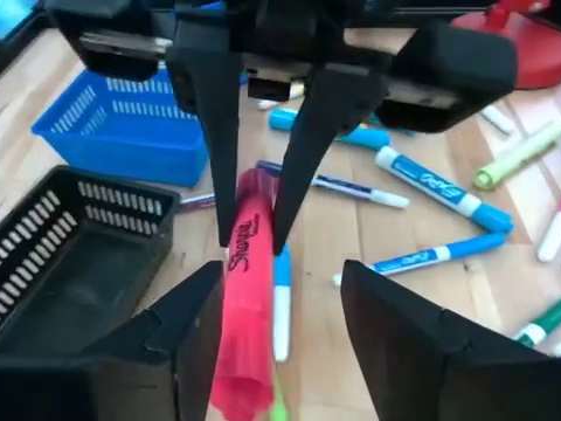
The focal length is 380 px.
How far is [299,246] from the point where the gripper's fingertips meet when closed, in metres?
0.194

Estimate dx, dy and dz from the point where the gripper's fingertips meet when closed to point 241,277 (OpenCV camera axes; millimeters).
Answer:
(-14, 2, 13)

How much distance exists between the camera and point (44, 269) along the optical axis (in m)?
0.278

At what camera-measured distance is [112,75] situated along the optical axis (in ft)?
0.607

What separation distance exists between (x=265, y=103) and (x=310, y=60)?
267mm

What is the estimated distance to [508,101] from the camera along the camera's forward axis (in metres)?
0.434

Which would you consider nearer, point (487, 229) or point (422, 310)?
point (422, 310)

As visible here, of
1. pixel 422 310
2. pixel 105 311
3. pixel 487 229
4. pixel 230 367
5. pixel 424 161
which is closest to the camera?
pixel 422 310

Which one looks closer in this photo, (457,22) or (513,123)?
(513,123)

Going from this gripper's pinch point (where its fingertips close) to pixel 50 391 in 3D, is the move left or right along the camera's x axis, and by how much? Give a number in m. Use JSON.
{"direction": "left", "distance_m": 0.023}

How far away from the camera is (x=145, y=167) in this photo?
32.0 centimetres

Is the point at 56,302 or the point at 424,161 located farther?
the point at 424,161

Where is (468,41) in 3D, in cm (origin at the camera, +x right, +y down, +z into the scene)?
(7.0, -6.4, 14.8)

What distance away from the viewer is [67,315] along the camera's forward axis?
10.19 inches

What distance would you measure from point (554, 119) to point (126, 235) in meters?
0.438

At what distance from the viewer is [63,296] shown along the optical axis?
0.268 m

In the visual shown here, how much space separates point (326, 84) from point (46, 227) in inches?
9.62

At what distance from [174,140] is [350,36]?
30.6 centimetres

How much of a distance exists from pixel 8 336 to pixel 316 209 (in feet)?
0.820

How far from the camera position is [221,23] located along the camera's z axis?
14.6 centimetres

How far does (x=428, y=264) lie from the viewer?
0.291 meters

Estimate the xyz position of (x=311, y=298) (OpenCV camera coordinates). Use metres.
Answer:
(0.022, 0.063, 0.273)

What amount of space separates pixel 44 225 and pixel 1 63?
0.349m

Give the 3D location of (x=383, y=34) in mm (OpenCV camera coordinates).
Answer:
(143, -244, 539)

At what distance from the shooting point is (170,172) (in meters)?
0.324

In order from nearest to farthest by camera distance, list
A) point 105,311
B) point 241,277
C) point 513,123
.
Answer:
point 241,277 → point 105,311 → point 513,123

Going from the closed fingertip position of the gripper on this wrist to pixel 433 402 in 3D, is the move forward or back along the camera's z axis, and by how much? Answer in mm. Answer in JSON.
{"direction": "back", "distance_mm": 44}
